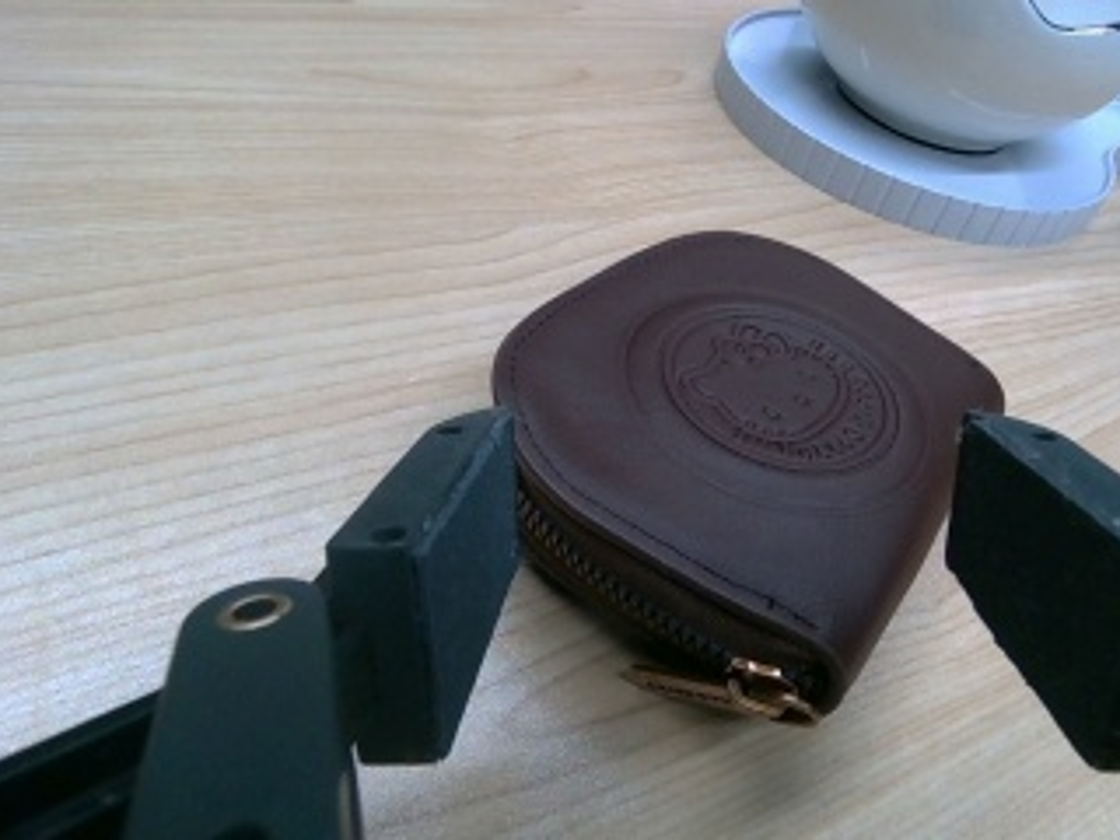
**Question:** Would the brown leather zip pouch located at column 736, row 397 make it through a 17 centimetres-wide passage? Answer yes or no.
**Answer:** yes

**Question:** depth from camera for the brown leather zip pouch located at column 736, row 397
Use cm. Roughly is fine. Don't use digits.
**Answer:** fifteen centimetres

